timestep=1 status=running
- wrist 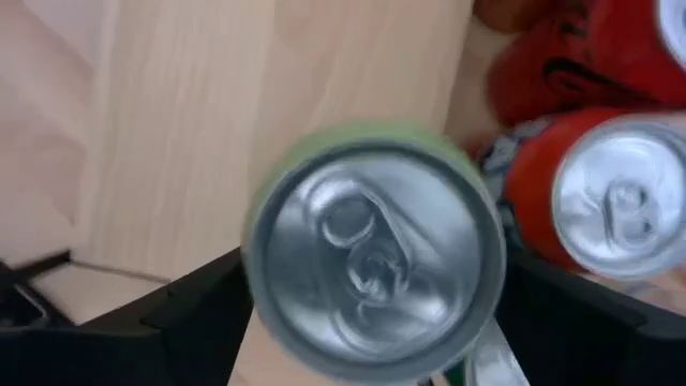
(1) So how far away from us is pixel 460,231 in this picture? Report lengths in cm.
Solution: 8.2
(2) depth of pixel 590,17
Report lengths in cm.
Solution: 13.3
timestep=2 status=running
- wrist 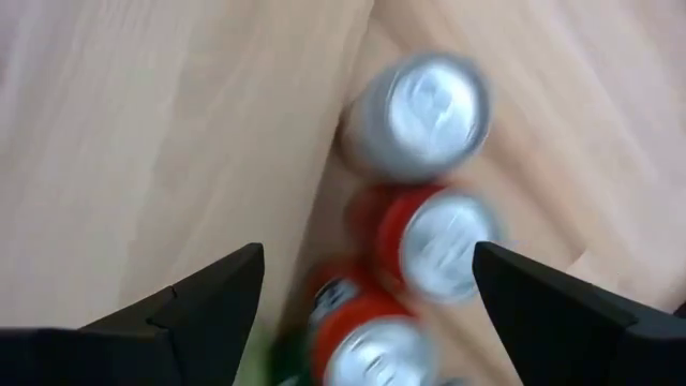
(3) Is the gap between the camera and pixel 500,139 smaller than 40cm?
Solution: Yep.
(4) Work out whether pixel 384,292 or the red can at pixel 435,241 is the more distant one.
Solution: pixel 384,292
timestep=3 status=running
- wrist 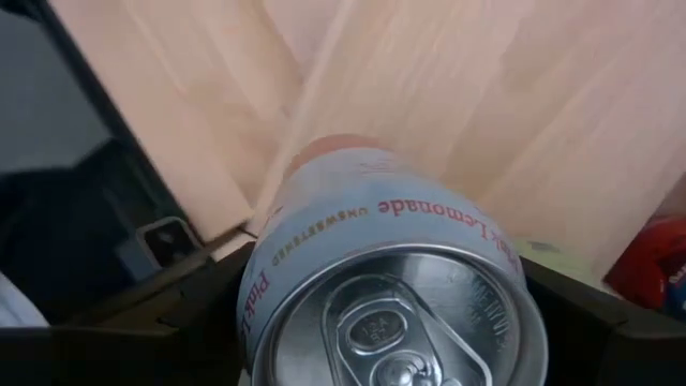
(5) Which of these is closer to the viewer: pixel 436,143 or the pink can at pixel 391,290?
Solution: pink can at pixel 391,290
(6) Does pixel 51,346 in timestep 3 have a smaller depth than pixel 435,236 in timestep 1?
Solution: Yep.
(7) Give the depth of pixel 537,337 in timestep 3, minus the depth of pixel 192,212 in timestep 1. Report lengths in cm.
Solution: -12.6
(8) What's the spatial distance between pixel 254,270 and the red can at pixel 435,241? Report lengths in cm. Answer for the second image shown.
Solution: 9.9
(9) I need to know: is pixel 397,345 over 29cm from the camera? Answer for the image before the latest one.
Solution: Nope.
